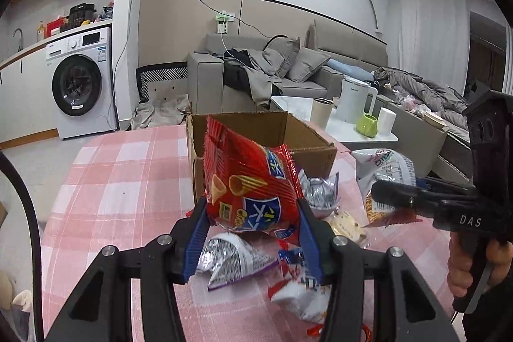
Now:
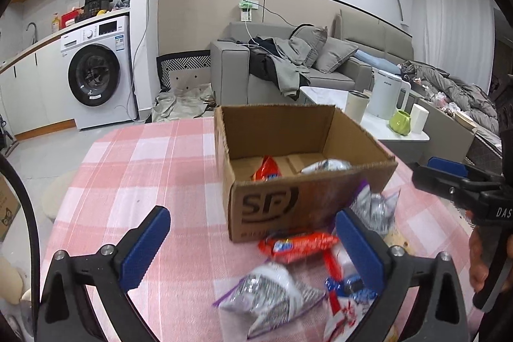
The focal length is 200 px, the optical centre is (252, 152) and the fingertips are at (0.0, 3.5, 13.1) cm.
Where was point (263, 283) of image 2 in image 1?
[220, 246]
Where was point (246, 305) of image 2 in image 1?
[207, 264]
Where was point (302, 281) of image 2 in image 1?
[256, 250]
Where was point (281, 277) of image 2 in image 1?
[233, 239]
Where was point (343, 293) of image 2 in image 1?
[292, 261]
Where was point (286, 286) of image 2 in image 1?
[236, 245]
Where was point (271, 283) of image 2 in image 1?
[225, 244]
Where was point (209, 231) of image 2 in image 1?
[182, 214]
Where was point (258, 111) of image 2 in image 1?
[222, 118]
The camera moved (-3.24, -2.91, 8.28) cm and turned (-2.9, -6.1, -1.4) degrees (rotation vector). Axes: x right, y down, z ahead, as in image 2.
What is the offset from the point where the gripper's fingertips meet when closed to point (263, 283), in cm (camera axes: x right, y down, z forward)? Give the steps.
Match in image 1: (220, 246)
Lens distortion: too large to triangulate
Depth by eye ≈ 19.5 cm
Right of the camera ≈ 1.3 cm
Down from the camera ≈ 15.2 cm
From the fingertips = (right, down, depth) - fingertips = (1.3, 15.2, 19.5) - (0.0, 3.5, 13.1) = (1.3, 11.7, 6.4) cm
Is that point where the fingertips would close? no
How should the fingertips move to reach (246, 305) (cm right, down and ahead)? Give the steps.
Match in image 1: (207, 264)
Lens distortion: too large to triangulate
Depth by eye ≈ 17.7 cm
Right of the camera ≈ -0.6 cm
Down from the camera ≈ 17.4 cm
From the fingertips = (right, down, depth) - fingertips = (-0.6, 17.4, 17.7) - (0.0, 3.5, 13.1) = (-0.6, 13.9, 4.6) cm
Is that point where the fingertips would close? no
